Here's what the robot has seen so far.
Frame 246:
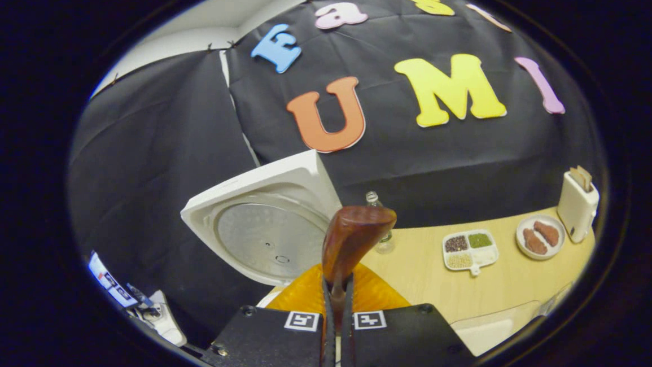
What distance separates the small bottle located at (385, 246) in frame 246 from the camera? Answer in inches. The camera is separated from the small bottle located at (385, 246) in frame 246 by 19.6 in.
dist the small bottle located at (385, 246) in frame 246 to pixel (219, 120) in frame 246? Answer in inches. The segment joining the small bottle located at (385, 246) in frame 246 and pixel (219, 120) in frame 246 has a length of 34.8 in.
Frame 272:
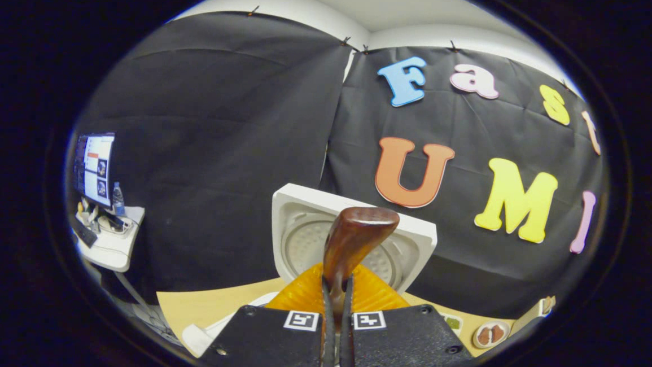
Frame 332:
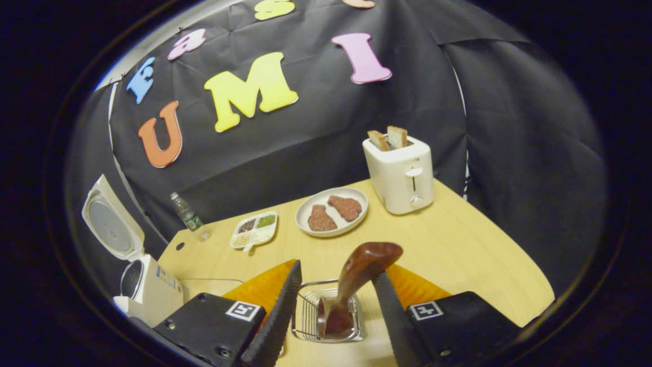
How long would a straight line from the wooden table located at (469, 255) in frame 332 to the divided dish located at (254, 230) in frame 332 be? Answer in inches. The distance of the wooden table located at (469, 255) in frame 332 from the divided dish located at (254, 230) in frame 332 is about 22.0 in.
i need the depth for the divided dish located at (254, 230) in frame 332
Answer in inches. Seen from the camera, the divided dish located at (254, 230) in frame 332 lies at a depth of 20.1 in.
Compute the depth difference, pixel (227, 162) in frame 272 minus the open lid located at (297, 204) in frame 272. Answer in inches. The depth gap between the open lid located at (297, 204) in frame 272 and the farther pixel (227, 162) in frame 272 is 26.8 in.
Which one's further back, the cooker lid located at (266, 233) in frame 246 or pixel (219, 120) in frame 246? For the cooker lid located at (266, 233) in frame 246 versus pixel (219, 120) in frame 246, the deeper object is pixel (219, 120) in frame 246.
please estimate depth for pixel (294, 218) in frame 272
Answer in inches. Pixel (294, 218) in frame 272 lies at roughly 9.4 in from the camera.
